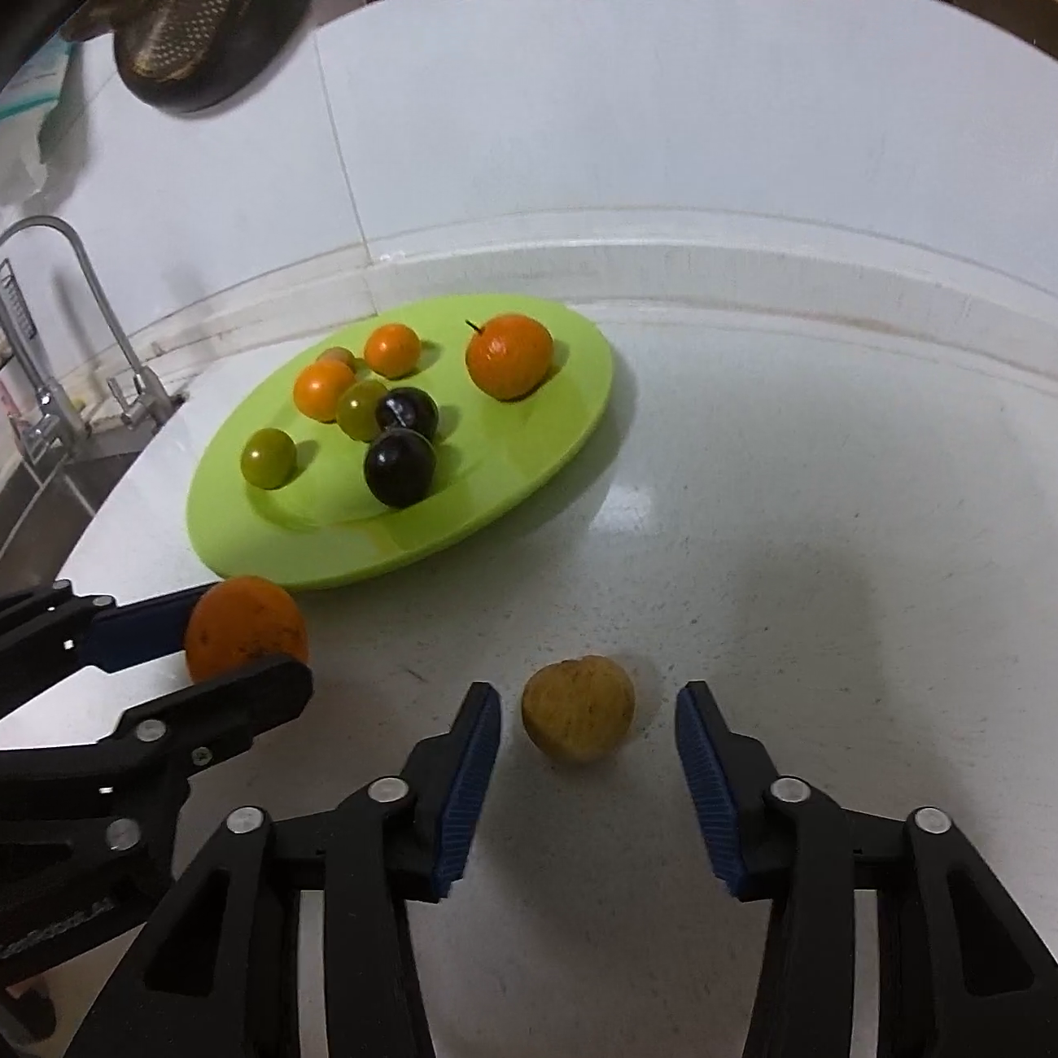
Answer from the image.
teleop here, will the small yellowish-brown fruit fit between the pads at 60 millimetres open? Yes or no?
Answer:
Yes.
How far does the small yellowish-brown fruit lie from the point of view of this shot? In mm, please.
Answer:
Around 114 millimetres.
